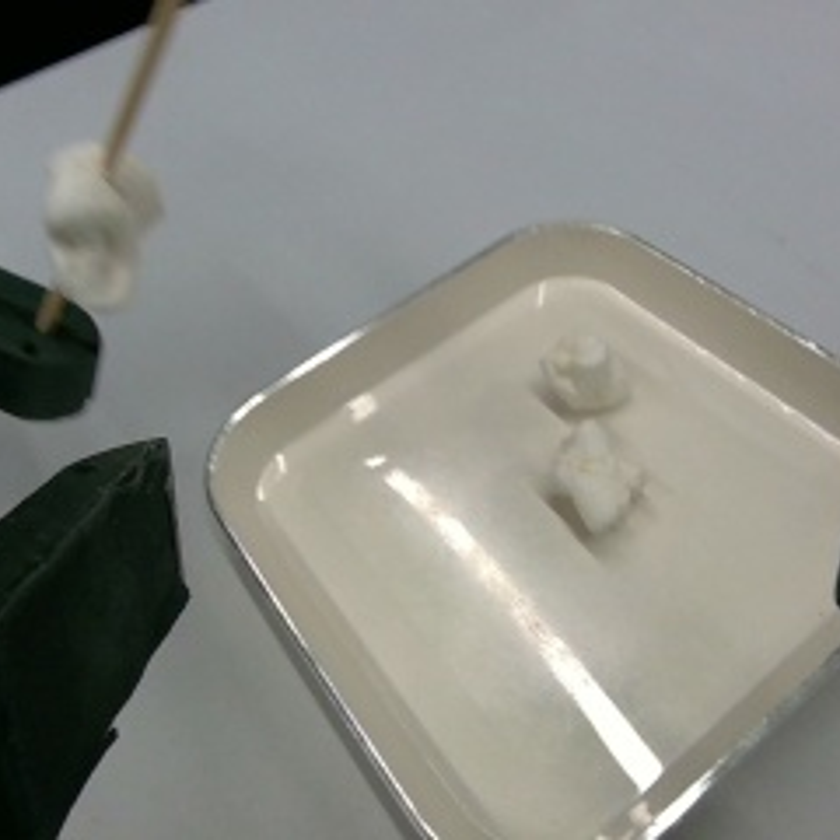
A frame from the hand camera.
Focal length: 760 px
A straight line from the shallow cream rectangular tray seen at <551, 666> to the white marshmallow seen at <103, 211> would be 13.2 cm long.
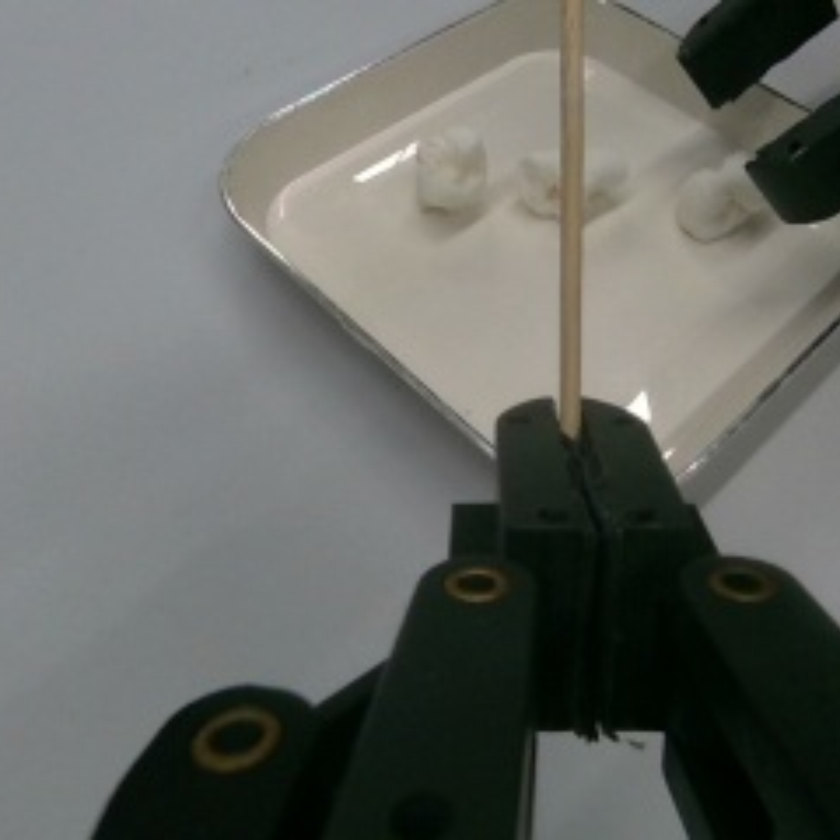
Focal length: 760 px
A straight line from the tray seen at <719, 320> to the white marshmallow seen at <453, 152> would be 8.4 cm long.
